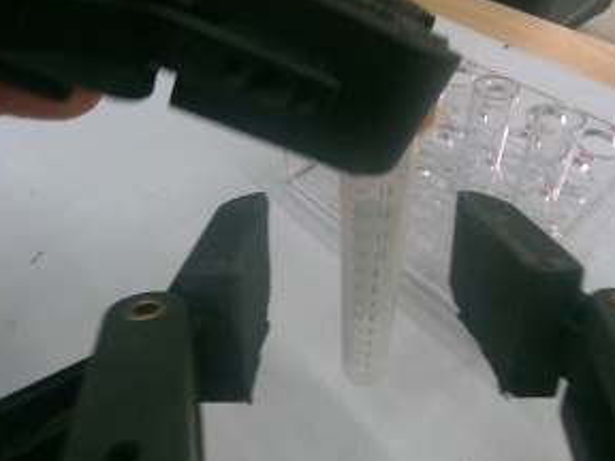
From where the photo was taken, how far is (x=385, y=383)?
19.7 centimetres

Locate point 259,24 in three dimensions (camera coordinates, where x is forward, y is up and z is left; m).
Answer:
(0.064, 0.028, 0.006)

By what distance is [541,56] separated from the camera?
39.5 centimetres

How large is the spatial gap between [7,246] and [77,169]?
0.065m

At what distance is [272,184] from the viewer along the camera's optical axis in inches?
11.11

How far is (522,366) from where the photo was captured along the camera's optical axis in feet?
0.261

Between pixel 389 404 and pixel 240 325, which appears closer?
pixel 240 325

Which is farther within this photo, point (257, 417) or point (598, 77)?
point (598, 77)

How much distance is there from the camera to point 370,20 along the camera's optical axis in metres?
0.064

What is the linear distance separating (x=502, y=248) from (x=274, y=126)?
0.045m

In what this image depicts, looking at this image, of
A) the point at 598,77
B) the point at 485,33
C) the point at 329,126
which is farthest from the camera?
the point at 485,33

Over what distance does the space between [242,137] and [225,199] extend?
0.057 metres

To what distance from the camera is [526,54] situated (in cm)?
36.0

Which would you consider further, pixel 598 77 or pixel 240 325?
pixel 598 77

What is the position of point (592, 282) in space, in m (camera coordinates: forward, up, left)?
(0.222, -0.026, -0.141)

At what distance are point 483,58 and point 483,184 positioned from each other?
230 mm

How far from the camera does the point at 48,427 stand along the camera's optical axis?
63 mm

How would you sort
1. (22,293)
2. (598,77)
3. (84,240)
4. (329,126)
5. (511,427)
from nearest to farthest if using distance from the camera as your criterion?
(329,126), (511,427), (22,293), (84,240), (598,77)

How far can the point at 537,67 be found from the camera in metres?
0.348

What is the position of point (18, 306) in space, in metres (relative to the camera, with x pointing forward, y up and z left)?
(0.235, -0.038, 0.143)

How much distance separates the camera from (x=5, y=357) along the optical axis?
0.713 feet

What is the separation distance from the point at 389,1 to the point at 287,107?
34 mm
